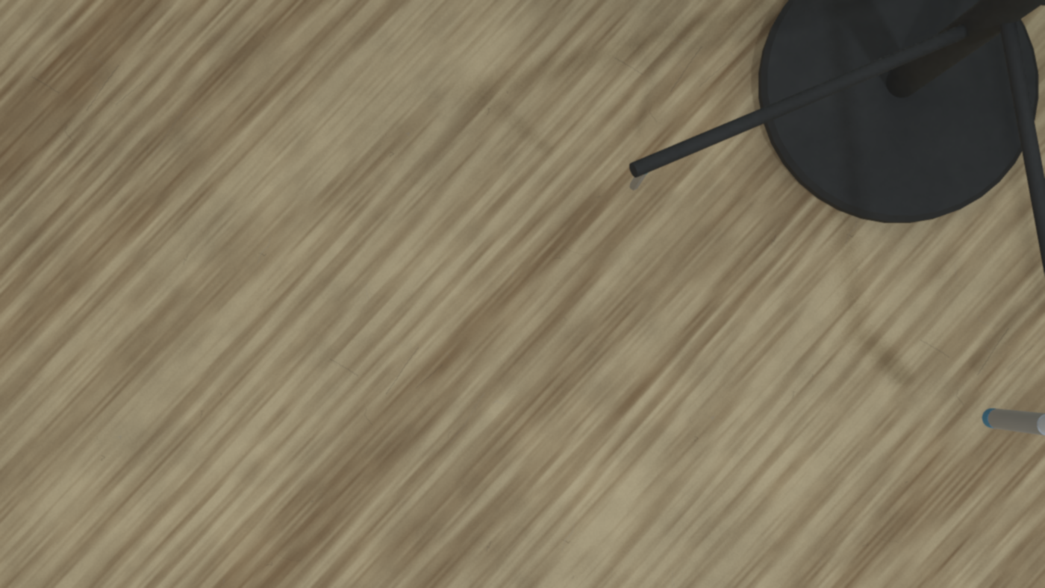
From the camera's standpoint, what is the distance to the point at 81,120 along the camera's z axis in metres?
0.69

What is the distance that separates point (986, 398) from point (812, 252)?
0.406 feet

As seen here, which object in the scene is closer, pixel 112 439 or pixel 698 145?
pixel 698 145

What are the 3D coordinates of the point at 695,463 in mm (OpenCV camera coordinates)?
(94, 92, 678)

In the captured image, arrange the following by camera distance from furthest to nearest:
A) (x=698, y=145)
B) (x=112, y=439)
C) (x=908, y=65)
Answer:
(x=112, y=439) → (x=908, y=65) → (x=698, y=145)

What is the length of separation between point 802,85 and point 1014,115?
11.6cm

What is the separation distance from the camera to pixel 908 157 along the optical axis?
67.3cm

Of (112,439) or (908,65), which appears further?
(112,439)

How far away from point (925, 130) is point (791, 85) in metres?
0.08

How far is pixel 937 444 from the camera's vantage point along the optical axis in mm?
678

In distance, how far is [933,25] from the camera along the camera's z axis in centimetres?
67.7

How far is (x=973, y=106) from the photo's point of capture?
0.67 meters

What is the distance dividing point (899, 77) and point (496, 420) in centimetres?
28.1

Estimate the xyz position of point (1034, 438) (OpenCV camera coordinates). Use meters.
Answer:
(0.280, 0.079, 0.678)

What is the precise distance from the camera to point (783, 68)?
26.59 inches

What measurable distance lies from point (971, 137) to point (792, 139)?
0.319 ft

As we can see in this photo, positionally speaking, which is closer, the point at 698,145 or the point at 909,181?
the point at 698,145

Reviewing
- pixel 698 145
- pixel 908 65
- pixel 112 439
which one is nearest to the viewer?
pixel 698 145

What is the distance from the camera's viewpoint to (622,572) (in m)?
0.67

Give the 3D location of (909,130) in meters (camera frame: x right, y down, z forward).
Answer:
(0.210, -0.089, 0.673)

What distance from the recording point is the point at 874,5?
0.68 metres

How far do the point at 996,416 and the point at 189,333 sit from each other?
1.374 feet

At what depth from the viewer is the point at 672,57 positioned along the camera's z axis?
0.69m
